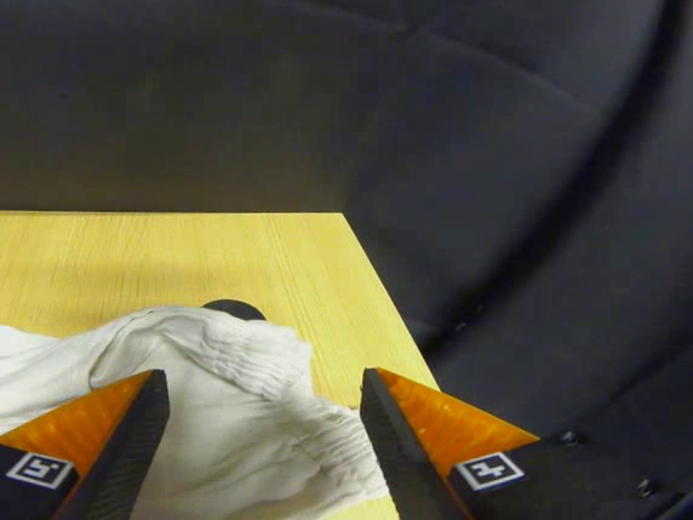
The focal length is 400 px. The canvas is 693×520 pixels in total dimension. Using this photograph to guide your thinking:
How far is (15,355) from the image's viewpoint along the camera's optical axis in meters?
0.189

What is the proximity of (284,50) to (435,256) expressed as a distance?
0.336 metres

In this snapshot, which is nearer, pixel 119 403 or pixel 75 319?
pixel 119 403

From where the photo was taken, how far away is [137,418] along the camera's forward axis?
0.102 metres

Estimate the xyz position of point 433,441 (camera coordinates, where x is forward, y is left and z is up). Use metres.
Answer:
(0.101, -0.028, -0.060)

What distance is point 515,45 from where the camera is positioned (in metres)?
0.280

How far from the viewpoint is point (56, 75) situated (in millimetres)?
184

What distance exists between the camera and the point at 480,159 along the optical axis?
1.310 feet

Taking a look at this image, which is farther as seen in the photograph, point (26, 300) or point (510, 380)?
point (510, 380)

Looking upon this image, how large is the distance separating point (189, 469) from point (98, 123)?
0.285m

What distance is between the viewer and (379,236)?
470mm

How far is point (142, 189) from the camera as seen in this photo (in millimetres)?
303

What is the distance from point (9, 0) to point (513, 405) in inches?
27.54

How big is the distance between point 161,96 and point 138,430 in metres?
0.245

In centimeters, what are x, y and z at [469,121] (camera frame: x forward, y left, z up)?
(34.4, -12.6, 14.5)

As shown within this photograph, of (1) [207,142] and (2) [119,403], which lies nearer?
(2) [119,403]

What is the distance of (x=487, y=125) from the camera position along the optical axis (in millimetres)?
356
